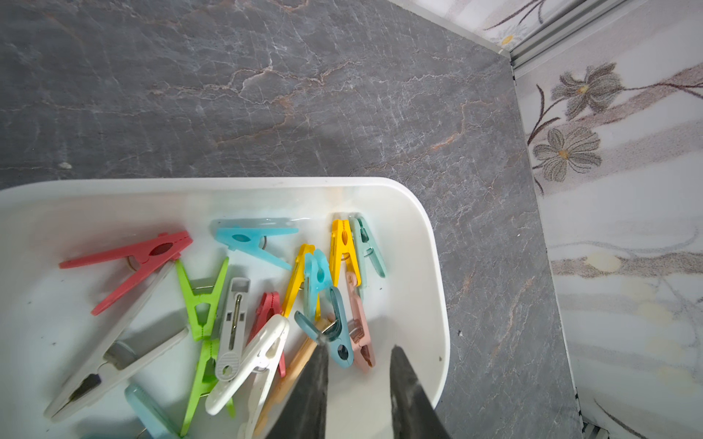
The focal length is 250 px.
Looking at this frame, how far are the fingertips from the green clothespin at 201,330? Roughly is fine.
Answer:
4 inches
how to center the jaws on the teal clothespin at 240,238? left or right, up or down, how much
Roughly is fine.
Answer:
3 inches to the left; 0 inches up
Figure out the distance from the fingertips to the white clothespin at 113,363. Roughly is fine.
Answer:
5 inches
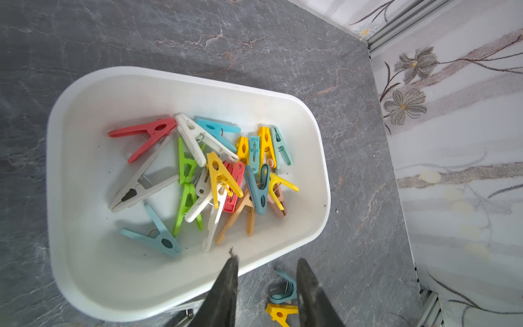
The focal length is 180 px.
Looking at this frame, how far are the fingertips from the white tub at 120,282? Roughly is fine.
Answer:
5 inches
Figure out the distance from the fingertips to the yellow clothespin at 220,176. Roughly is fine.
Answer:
4 inches
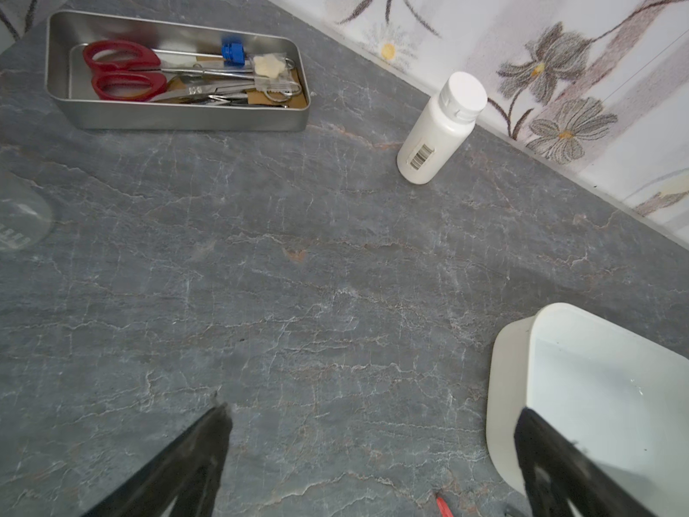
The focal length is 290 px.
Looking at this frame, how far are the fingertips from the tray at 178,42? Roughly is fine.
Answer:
14 inches
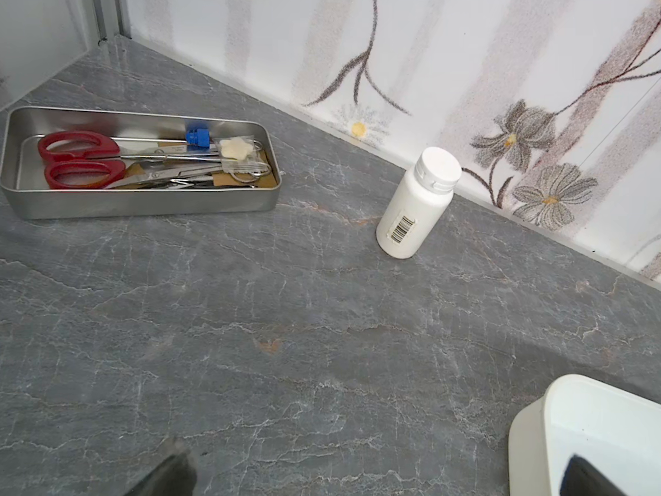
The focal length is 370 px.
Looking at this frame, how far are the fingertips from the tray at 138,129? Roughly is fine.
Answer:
14 inches
